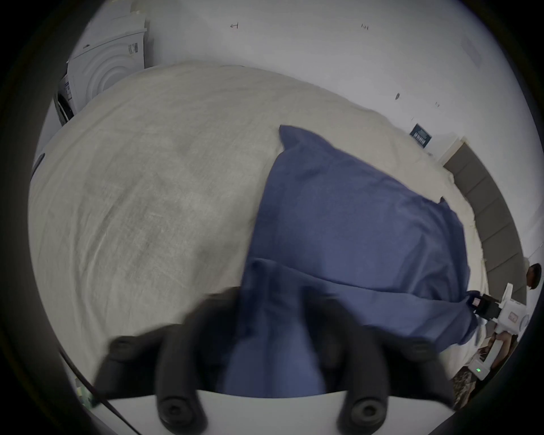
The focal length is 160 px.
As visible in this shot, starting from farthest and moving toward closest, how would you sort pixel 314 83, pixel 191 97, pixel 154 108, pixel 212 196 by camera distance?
pixel 314 83, pixel 191 97, pixel 154 108, pixel 212 196

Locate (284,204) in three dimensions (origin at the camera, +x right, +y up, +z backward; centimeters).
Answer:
(1.2, 1.4, -16.9)

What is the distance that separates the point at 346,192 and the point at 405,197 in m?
0.179

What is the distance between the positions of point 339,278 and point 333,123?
34.1 cm

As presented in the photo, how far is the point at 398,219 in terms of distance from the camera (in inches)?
8.34

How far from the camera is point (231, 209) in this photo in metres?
0.154

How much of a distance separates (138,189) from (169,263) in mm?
99

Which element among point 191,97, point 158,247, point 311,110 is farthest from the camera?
point 311,110

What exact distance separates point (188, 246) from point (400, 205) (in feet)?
1.081

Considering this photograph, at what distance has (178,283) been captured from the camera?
0.111 metres

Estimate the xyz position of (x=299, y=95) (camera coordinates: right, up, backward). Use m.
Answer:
(0.082, 0.374, -0.392)

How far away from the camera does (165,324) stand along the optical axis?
9.2 cm

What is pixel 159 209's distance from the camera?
13.6cm

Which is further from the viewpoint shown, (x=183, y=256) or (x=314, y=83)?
(x=314, y=83)

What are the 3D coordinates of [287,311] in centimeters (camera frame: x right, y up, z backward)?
(1.2, -7.7, -11.7)

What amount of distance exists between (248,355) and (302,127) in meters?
0.334

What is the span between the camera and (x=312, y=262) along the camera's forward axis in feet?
0.481

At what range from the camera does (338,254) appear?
0.514ft

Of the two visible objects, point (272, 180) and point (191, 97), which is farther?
point (191, 97)

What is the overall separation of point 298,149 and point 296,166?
33 mm

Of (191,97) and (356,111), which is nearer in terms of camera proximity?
(191,97)

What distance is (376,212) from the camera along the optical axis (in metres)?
0.204

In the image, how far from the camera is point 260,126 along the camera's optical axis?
0.235 meters
